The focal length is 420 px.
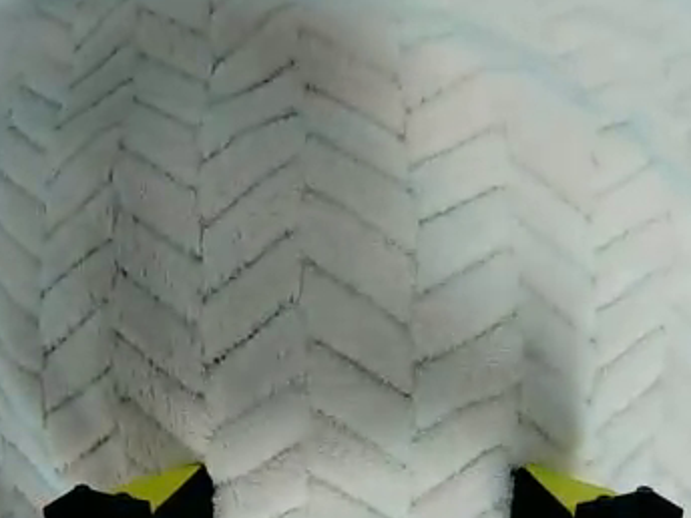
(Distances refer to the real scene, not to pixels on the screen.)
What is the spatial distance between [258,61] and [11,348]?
114 mm

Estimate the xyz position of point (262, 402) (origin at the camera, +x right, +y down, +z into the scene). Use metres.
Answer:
(-0.021, 0.035, 0.098)

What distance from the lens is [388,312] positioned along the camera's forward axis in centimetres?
10.0

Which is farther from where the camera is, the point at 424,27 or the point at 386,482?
the point at 424,27

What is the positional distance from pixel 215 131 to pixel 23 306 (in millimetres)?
79

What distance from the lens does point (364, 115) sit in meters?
0.109

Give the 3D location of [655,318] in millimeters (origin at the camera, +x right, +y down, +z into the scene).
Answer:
(92, 14, 101)

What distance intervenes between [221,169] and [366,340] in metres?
0.058

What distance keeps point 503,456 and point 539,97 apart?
0.339ft

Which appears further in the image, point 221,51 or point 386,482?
point 221,51

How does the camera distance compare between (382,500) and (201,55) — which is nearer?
(382,500)

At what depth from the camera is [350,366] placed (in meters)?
0.098

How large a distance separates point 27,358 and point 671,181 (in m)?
0.211

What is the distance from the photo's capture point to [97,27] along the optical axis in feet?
0.395

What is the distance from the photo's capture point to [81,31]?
12.0cm

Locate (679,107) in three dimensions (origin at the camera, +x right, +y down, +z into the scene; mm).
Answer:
(121, -63, 114)

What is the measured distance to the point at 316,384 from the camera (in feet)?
0.321

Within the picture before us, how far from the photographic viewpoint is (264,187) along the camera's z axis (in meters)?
0.106

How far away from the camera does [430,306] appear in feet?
0.328

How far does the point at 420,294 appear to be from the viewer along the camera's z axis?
10.0cm

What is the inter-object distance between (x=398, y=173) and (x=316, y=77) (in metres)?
0.038
